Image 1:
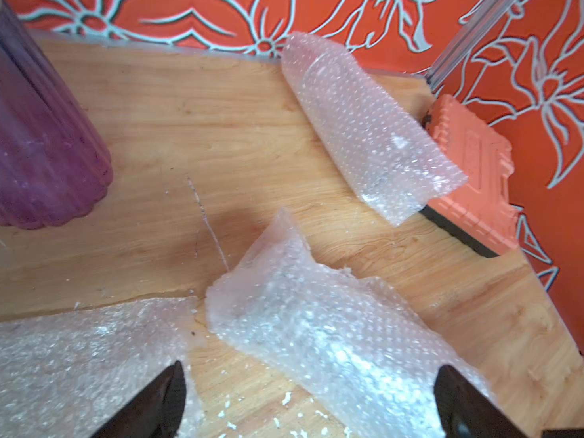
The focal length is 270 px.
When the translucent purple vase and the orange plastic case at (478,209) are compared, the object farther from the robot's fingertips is the orange plastic case.
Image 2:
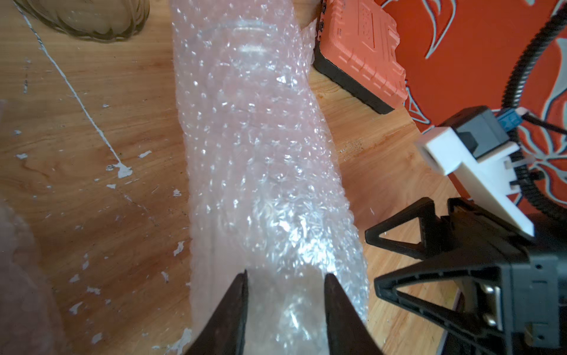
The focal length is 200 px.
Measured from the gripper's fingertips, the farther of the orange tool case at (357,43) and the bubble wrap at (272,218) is the orange tool case.
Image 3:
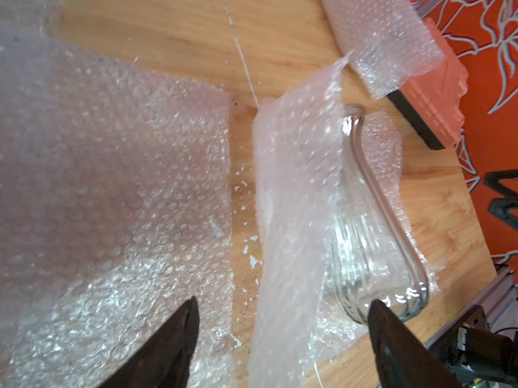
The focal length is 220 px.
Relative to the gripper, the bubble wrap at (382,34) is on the right.
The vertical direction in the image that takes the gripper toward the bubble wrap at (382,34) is up.
